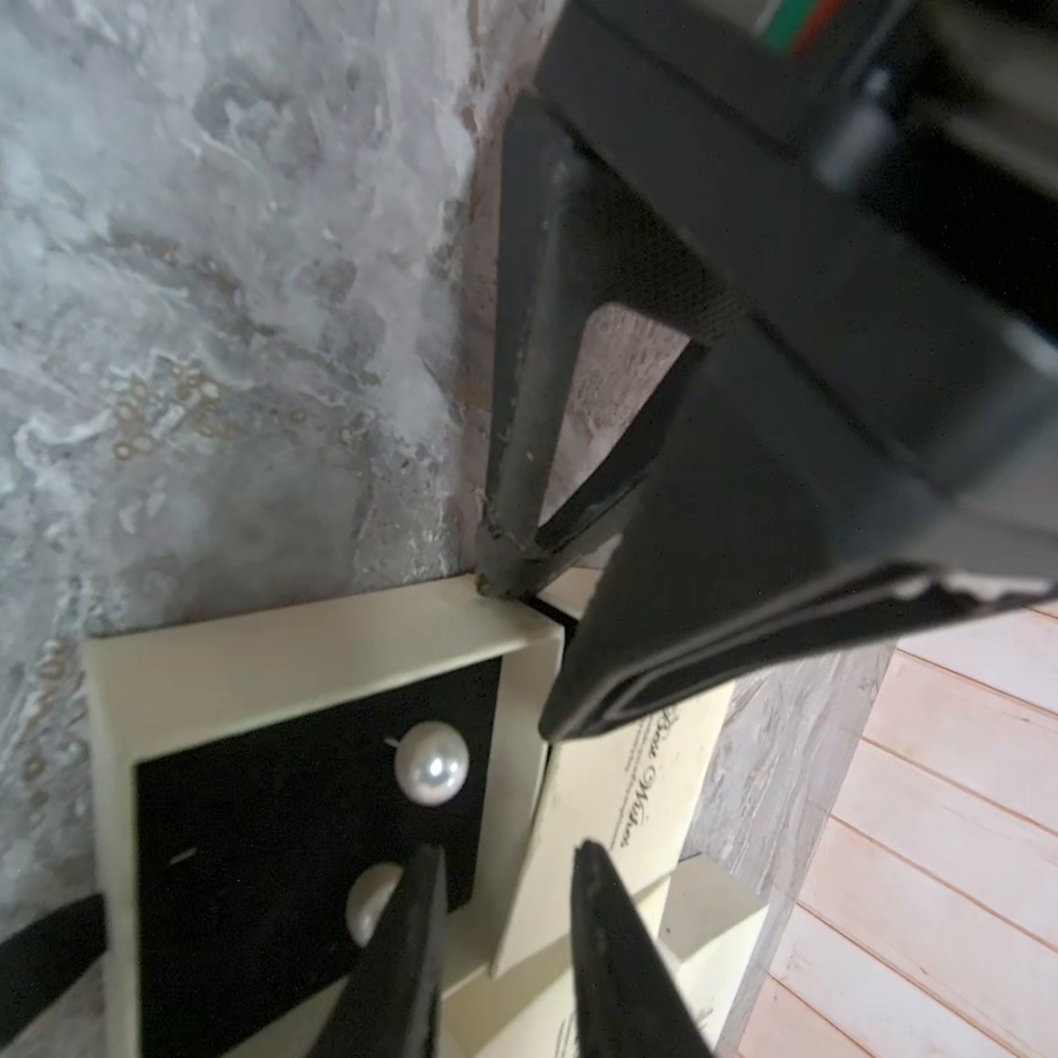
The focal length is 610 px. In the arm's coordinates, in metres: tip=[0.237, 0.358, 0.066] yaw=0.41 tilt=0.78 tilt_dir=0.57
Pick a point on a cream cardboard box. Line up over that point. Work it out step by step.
Cream cardboard box: pixel (625, 780)
Where the gripper would land: (403, 775)
Error right in the picture ≈ 0.053 m
Error up in the picture ≈ -0.023 m
Picture right, in the arm's axes = (cos(yaw), sin(yaw)) = (cos(0.41), sin(0.41)) = (0.917, 0.399)
Picture up, in the arm's axes = (-sin(yaw), cos(yaw)) = (-0.399, 0.917)
Move = error right · picture right + error up · picture up = 0.053 · (0.917, 0.399) + (-0.023) · (-0.399, 0.917) = (0.058, 0.000) m
New position = tip + move = (0.237, 0.358) + (0.058, 0.000) = (0.295, 0.358) m
Length of the move = √(0.058² + 0.000²) = 0.058 m
Lined up already (within 0.02 m)? 0.058 ≥ 0.02, so no
